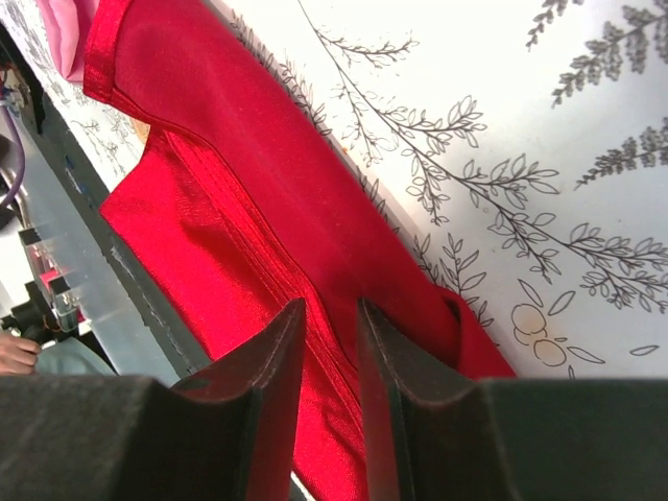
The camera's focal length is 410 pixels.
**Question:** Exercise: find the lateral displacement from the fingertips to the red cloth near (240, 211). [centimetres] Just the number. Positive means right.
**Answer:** -3.8

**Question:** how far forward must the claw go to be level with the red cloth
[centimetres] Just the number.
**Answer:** 4.2

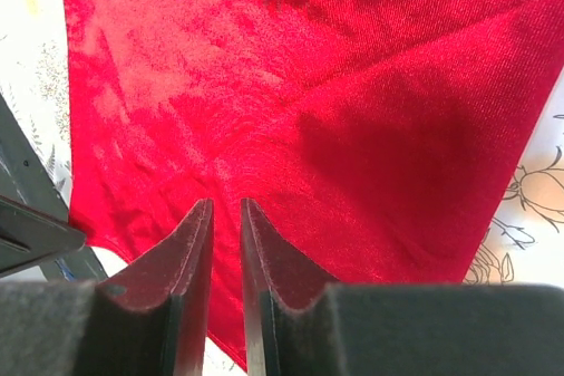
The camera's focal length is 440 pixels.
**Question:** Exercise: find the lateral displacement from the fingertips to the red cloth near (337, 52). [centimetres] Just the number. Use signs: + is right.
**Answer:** +3.8

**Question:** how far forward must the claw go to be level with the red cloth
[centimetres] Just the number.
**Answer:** 4.1

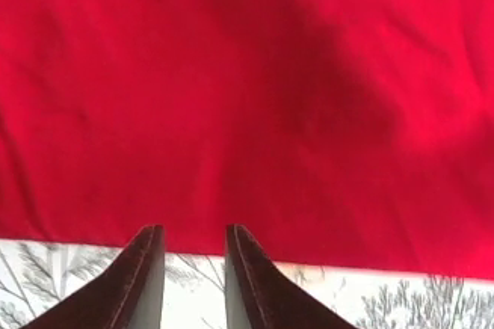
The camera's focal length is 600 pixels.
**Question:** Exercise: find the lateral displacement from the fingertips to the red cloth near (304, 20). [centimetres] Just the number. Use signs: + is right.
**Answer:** +3.3

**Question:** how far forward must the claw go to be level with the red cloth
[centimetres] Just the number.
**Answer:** 6.8

